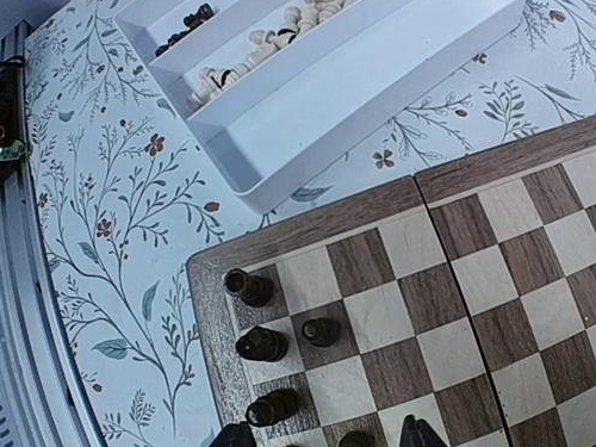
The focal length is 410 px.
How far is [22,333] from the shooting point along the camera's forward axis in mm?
283

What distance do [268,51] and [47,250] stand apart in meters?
0.246

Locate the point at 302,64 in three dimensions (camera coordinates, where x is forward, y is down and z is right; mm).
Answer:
(286, -117, 2)

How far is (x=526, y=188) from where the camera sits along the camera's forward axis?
0.202 metres

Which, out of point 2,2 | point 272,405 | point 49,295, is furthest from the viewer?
point 2,2

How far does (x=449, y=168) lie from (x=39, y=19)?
24.99 inches

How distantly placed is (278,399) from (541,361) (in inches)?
5.23

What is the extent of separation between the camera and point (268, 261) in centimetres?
22.5

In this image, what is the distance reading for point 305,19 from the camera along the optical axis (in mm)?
295

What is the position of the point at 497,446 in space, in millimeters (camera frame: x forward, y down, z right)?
(162, 110, 97)

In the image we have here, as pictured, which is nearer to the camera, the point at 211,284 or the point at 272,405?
the point at 272,405

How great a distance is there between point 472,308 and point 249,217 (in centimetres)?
14.9

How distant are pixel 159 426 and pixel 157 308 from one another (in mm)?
79

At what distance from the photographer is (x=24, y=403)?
0.852 feet

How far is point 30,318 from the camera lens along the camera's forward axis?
286 millimetres

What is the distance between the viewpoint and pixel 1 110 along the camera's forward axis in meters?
0.366

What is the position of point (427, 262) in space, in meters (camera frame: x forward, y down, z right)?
(0.202, 0.020, 0.067)

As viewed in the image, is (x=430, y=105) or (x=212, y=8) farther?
(x=212, y=8)

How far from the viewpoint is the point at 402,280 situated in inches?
7.99

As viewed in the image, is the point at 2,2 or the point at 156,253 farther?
the point at 2,2

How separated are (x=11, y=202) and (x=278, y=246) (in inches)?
11.84

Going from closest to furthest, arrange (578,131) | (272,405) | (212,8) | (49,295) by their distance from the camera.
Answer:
1. (272,405)
2. (578,131)
3. (49,295)
4. (212,8)

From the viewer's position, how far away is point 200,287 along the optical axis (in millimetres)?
230
